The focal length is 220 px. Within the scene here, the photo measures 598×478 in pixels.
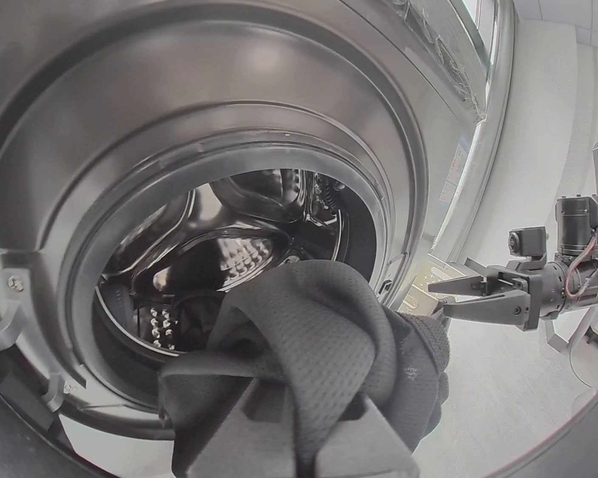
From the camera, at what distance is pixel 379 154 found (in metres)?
0.18

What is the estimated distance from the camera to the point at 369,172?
0.18m

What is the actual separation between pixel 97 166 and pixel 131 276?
1.265 feet

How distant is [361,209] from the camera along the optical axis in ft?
0.70

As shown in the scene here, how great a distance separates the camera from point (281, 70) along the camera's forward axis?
0.10 m

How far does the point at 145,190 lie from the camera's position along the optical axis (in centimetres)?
9.5

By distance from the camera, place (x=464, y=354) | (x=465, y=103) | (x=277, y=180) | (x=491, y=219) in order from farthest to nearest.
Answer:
1. (x=491, y=219)
2. (x=464, y=354)
3. (x=277, y=180)
4. (x=465, y=103)

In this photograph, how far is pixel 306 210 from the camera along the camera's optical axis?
1.794ft

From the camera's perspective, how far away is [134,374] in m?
0.17

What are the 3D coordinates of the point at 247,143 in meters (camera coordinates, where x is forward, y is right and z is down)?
(0.114, -0.029, -0.053)

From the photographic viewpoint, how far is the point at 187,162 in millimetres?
100

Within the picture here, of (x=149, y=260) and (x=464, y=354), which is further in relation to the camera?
(x=464, y=354)

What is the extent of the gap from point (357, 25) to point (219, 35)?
8.9cm

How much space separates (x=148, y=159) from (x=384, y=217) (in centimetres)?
21.5

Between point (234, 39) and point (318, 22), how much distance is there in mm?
51

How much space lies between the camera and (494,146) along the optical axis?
59.32 inches

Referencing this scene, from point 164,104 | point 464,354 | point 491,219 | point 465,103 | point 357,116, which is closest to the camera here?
point 164,104

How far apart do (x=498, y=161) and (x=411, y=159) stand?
88.58 inches

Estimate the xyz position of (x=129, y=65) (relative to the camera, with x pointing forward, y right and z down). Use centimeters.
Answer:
(6.4, -7.5, -7.4)

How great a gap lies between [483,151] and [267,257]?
210.7 centimetres

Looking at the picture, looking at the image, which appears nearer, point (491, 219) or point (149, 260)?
point (149, 260)

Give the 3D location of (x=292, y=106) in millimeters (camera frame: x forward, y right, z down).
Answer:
(119, -4, -79)
